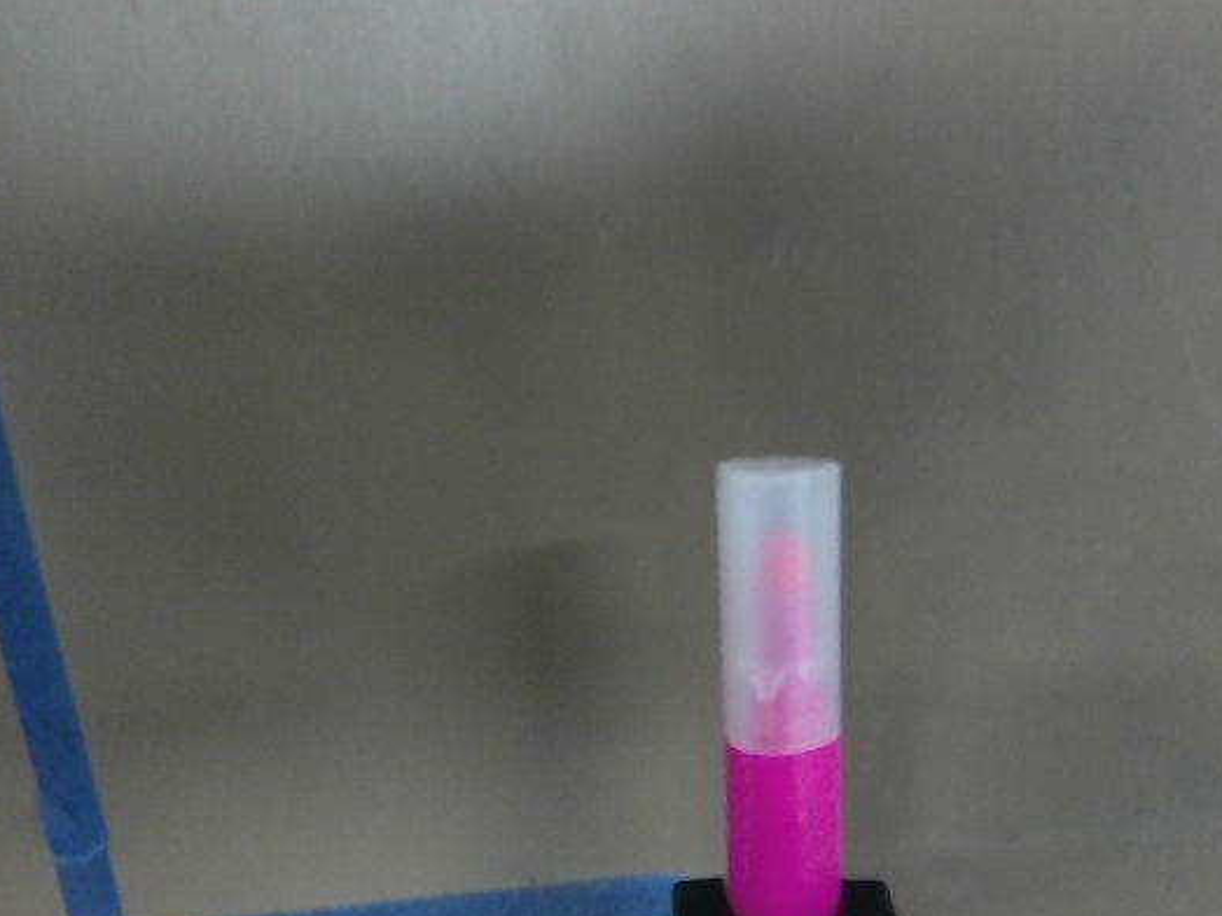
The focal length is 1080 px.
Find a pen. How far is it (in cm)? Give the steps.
Position in the image: (779, 501)
Opposite edges: (727, 786), (839, 786)
Apparent size = 839 − 727 = 112 px
Actual size ≈ 1.5 cm
Distance from the camera = focal length × actual size / apparent size = 1080 × 1.5 / 112 = 14.5 cm
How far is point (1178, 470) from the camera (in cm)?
17.3
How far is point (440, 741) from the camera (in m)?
0.18
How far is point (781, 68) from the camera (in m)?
0.16
